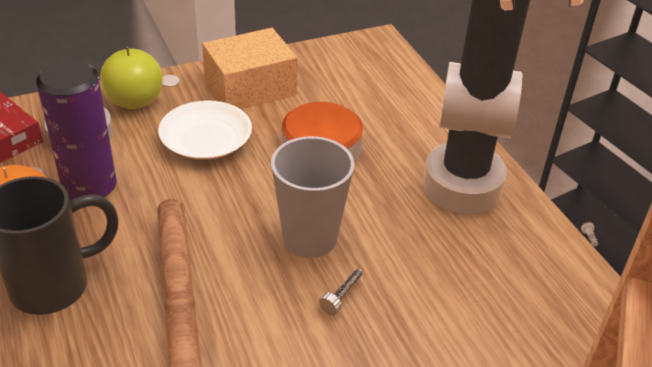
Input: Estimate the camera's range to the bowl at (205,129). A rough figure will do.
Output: 89cm
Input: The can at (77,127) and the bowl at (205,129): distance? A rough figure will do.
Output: 18cm
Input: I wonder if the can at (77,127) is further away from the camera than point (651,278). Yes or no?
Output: yes
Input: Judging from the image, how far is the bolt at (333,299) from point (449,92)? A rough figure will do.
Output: 21cm
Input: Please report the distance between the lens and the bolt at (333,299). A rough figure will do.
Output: 70cm
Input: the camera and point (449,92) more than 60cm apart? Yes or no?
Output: yes
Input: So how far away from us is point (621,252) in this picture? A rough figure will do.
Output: 199cm
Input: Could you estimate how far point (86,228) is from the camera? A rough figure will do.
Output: 78cm
